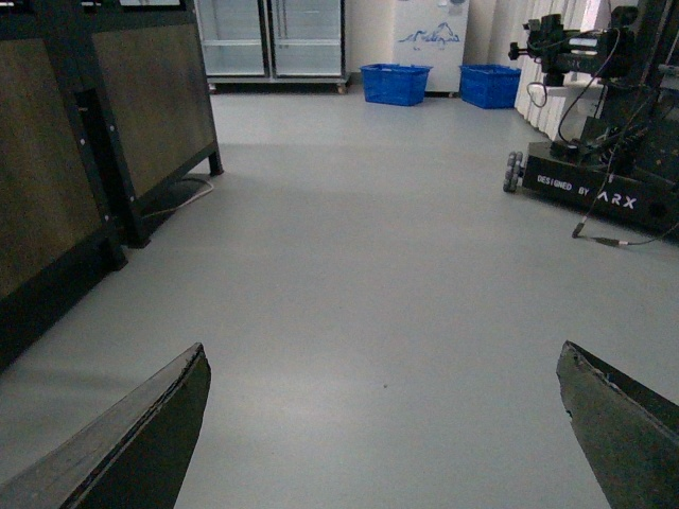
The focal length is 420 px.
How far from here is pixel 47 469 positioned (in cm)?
6.4

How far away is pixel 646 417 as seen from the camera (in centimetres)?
7.3

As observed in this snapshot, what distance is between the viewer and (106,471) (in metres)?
0.06

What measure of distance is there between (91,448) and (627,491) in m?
0.10

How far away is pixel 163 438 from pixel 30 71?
1.12 meters

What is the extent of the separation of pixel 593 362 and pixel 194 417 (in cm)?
8.6

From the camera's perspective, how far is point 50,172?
962 millimetres

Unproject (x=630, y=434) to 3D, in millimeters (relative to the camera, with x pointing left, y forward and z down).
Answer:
(-53, 77, 32)

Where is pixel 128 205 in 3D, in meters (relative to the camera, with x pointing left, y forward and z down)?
(0.620, 1.236, -0.160)

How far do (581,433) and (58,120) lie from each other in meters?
1.20

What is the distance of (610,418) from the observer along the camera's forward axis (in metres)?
0.08

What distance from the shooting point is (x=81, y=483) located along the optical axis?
0.06 metres

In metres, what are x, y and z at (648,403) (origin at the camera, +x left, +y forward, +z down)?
(-0.056, 0.076, 0.026)

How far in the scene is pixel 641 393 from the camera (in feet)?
0.26

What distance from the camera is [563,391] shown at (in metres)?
0.10

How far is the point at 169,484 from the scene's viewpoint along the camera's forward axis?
8.2 centimetres
